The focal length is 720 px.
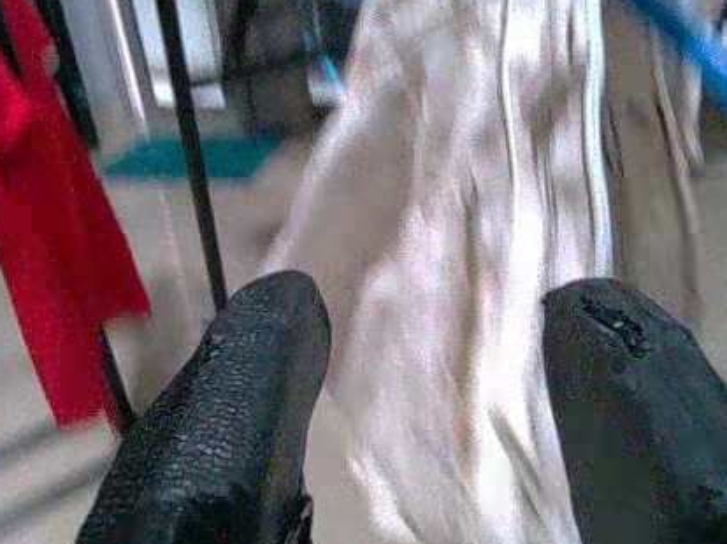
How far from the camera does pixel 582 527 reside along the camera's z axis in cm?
8.8

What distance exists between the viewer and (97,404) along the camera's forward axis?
903 mm

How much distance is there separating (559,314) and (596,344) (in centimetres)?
1.0

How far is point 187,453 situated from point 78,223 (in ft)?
2.85

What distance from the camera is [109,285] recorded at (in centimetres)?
102.6

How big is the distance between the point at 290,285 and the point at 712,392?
0.05 metres

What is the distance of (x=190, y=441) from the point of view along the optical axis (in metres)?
0.06

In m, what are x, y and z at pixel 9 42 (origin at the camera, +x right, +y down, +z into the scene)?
(-0.403, -0.261, 0.798)

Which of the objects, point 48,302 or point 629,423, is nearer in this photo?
point 629,423

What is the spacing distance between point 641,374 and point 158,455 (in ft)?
0.16

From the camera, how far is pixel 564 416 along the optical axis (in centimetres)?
8.9

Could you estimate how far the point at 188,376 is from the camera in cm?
7.1

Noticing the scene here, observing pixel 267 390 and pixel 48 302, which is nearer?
pixel 267 390

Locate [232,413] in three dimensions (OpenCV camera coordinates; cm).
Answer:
(-1.2, 1.3, 6.5)

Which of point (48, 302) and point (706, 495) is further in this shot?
point (48, 302)

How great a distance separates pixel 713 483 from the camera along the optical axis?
0.06 meters

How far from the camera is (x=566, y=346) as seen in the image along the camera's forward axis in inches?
3.53

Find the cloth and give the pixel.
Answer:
[485, 243]
